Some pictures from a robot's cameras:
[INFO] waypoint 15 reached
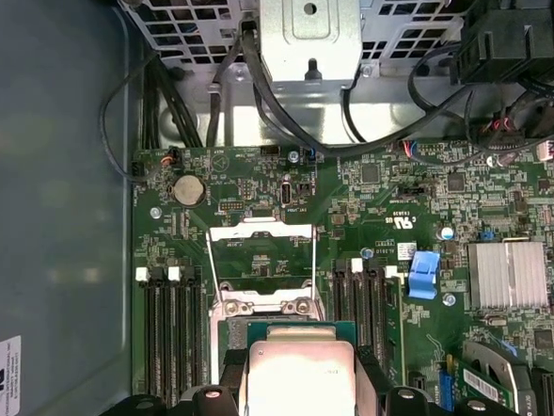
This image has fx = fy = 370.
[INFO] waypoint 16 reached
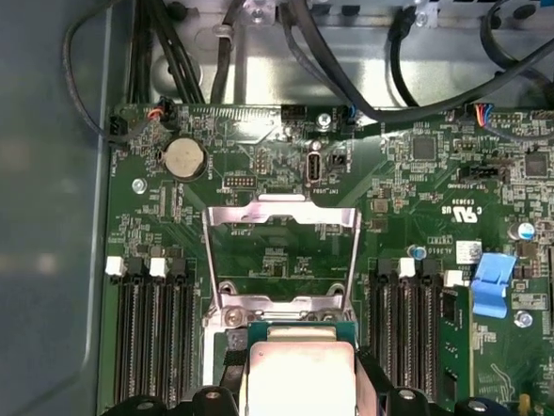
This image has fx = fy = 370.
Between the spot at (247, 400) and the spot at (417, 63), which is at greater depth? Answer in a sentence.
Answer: Comparing how far the spot at (247, 400) and the spot at (417, 63) are from the camera, the farther is the spot at (417, 63).
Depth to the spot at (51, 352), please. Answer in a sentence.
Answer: The scene depth at the spot at (51, 352) is 15.2 cm.
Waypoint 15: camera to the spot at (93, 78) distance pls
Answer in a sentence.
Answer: The estimated depth of the spot at (93, 78) from the camera is 20.9 cm.
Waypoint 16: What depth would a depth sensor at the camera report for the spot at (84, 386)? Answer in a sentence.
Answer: Seen from the camera, the spot at (84, 386) lies at a depth of 17.4 cm.
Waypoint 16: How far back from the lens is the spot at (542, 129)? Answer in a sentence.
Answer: The distance between the lens and the spot at (542, 129) is 19.2 cm.
